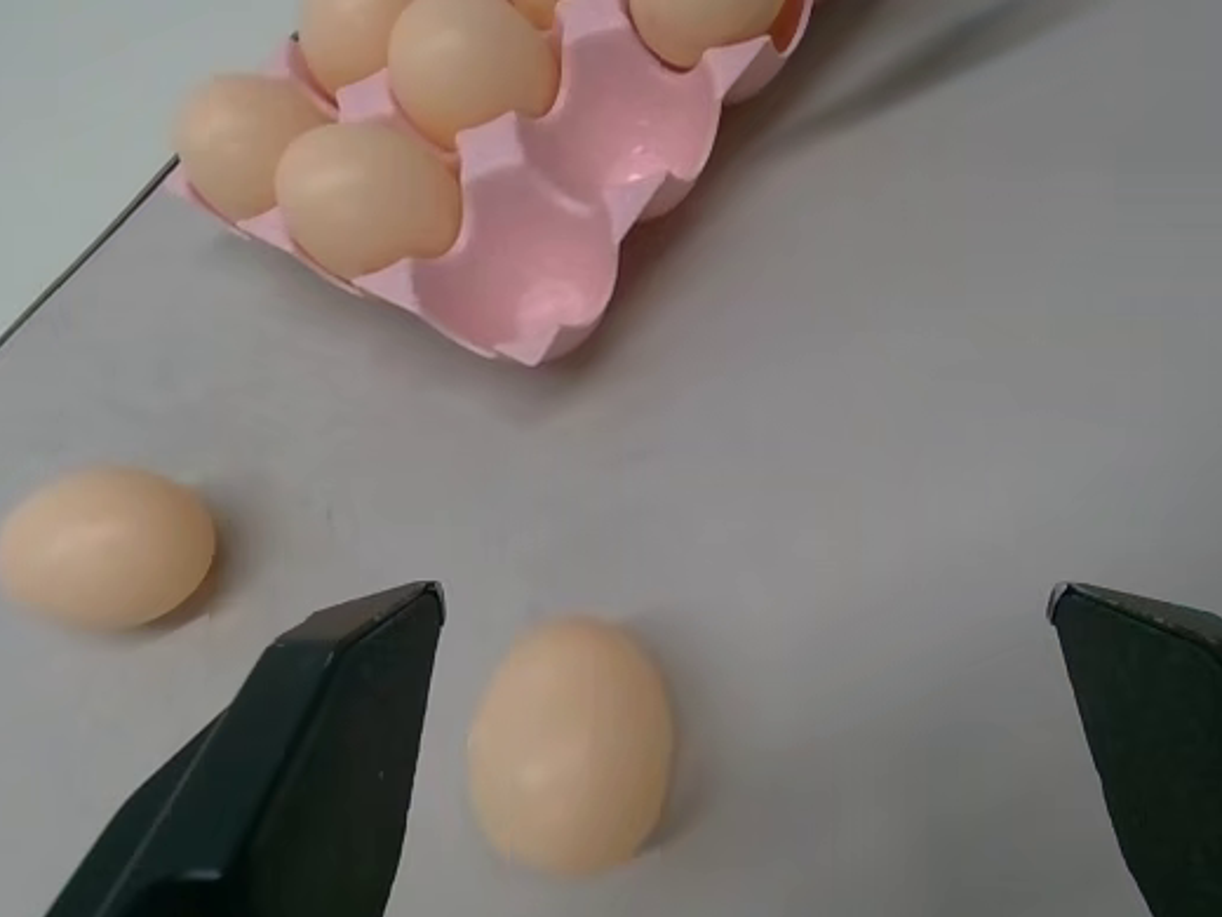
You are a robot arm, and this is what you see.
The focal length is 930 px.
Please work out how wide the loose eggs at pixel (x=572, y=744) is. I'd say 3.6 centimetres.
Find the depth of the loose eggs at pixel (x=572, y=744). The camera is 15.6 centimetres from the loose eggs at pixel (x=572, y=744).
